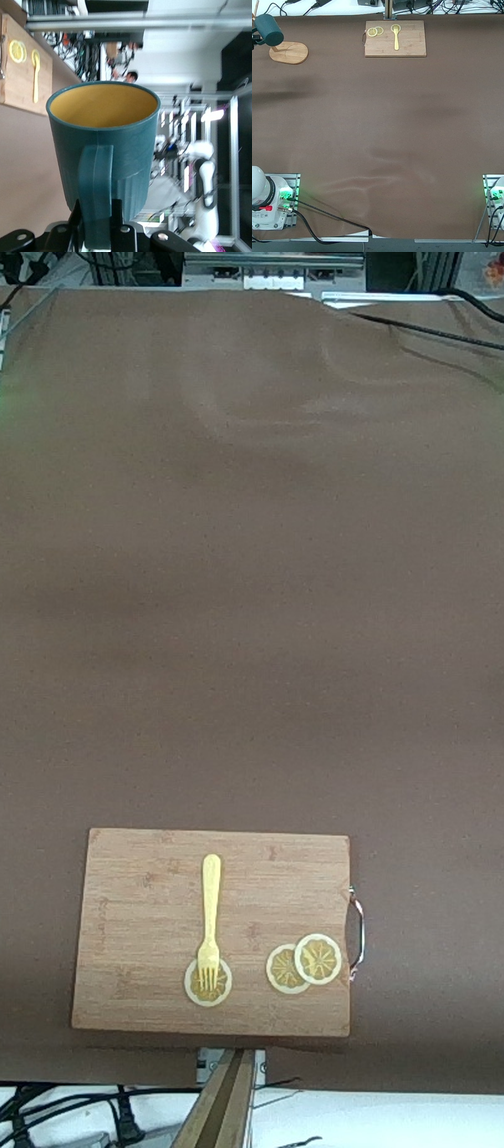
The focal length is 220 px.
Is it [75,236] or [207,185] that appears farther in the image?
[207,185]

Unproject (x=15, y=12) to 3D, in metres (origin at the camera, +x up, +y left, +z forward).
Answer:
(0.328, 0.319, 0.623)

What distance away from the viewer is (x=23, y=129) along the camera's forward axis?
681 mm

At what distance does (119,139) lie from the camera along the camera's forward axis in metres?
0.123

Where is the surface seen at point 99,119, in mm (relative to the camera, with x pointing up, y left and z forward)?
(6, 23, 189)

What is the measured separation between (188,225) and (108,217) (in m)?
1.293

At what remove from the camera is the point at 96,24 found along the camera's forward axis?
709 mm

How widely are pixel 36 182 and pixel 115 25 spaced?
1.980ft

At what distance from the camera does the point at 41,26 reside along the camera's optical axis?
69.5 centimetres

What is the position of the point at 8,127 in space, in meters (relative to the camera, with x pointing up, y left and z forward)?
(-0.003, 0.327, 0.598)

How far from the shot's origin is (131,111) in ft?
0.621

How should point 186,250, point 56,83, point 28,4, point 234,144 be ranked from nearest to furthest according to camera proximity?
point 186,250 < point 28,4 < point 56,83 < point 234,144

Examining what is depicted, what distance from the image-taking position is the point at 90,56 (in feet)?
5.042

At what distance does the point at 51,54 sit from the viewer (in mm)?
922

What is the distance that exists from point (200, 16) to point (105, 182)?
748mm

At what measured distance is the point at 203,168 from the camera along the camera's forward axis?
1148 mm

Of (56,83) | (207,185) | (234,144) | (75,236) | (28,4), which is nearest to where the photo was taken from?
(75,236)

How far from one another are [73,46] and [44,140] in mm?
596

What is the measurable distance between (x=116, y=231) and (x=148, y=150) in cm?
5.0

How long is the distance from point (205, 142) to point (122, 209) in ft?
3.935

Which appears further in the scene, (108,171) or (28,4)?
(28,4)

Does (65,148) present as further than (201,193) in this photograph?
No

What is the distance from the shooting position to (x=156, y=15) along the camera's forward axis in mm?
706
